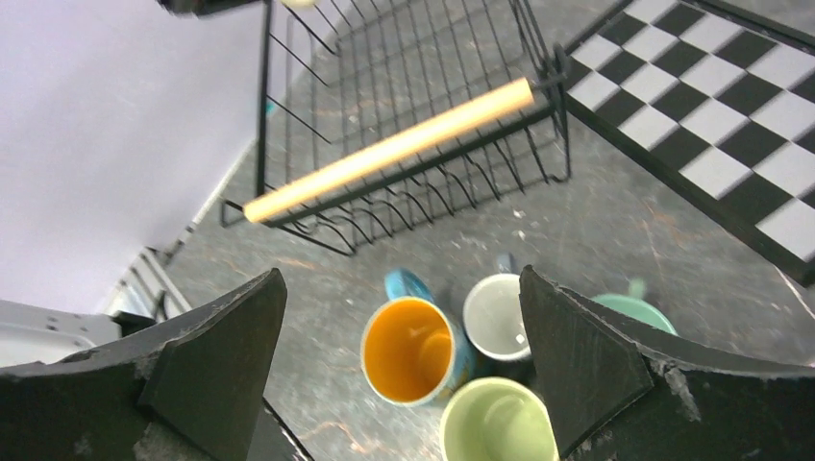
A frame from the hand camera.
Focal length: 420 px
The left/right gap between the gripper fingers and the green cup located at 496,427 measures 8 centimeters right.
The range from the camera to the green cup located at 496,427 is 37 centimeters.
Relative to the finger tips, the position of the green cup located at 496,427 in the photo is lower.
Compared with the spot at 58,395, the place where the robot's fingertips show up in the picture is higher.
